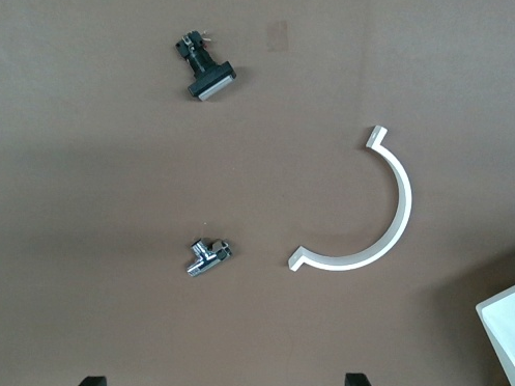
The approach-axis offset between the TCP and the white curved strip is 12.9 inches.
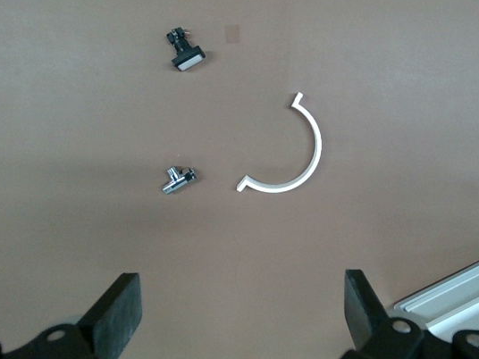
The approach-axis offset between the TCP and the white curved strip is 16.6 inches.
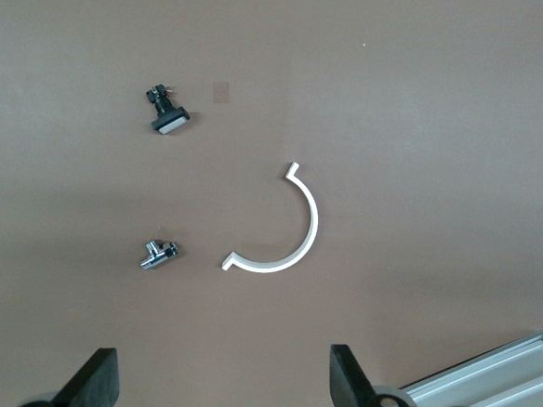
The approach-axis offset between the TCP and the white curved strip is 15.3 inches.
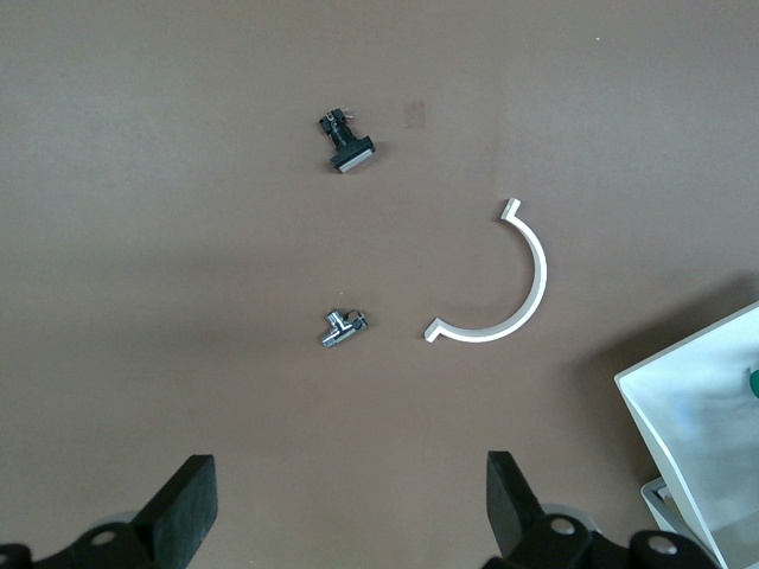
The approach-axis offset between the TCP and the white curved strip is 15.2 inches.
